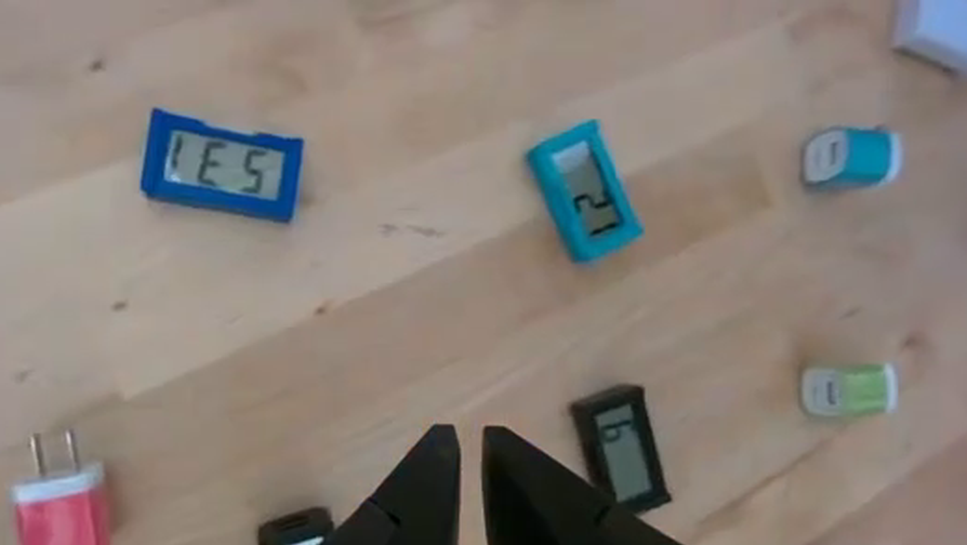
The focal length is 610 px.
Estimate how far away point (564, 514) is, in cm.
7.2
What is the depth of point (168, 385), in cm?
25.7
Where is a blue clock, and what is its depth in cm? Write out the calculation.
Pixel: (224, 164)
Opposite edges: (144, 152), (300, 180)
Size in the image = √((300 − 144)² + (180 − 152)²) = 158 px
Real size ≈ 6.2 cm
Distance from the camera = focal length × real size ÷ size in the image = 610 × 6.2 ÷ 158 = 23.9 cm
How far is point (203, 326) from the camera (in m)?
0.260
